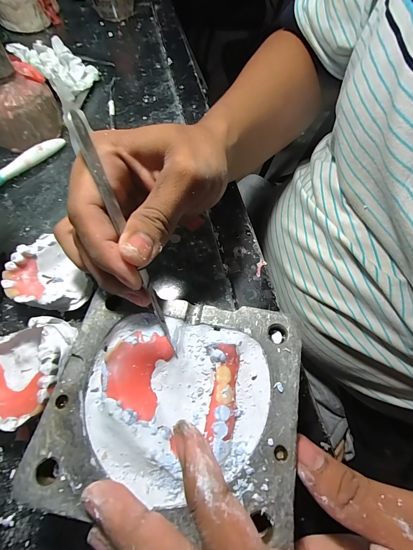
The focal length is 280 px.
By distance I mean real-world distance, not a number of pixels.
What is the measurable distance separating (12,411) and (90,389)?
0.186 feet

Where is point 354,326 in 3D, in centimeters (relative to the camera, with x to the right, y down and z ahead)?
(14.3, 5.0, 26.7)

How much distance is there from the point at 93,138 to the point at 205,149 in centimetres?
6.5

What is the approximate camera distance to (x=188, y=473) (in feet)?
0.323

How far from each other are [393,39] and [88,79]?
32.3cm

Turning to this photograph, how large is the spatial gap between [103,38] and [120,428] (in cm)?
52.1

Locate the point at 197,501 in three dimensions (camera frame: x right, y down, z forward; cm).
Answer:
(-0.3, 7.6, 9.3)

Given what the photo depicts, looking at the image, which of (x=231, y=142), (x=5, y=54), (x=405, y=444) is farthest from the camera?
(x=405, y=444)

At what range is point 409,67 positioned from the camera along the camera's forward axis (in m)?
0.175

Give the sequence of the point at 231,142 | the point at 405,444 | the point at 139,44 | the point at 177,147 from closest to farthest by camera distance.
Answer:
the point at 177,147
the point at 231,142
the point at 405,444
the point at 139,44

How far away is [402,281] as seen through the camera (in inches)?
9.30

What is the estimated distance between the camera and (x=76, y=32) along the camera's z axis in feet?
1.372

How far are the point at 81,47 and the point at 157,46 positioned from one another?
10.9cm

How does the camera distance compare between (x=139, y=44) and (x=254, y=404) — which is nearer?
(x=254, y=404)

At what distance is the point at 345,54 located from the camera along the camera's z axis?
259 mm

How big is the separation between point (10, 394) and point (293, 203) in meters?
0.302

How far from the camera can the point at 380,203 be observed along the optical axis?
225 millimetres

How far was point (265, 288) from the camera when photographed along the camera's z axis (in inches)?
8.78

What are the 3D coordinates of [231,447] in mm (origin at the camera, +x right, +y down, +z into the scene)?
(13, 86, 137)

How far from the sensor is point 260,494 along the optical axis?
0.126 metres

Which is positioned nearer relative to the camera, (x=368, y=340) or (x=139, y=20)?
(x=368, y=340)

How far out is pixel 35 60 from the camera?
0.984 feet

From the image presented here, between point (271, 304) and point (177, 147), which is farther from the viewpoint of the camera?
point (271, 304)
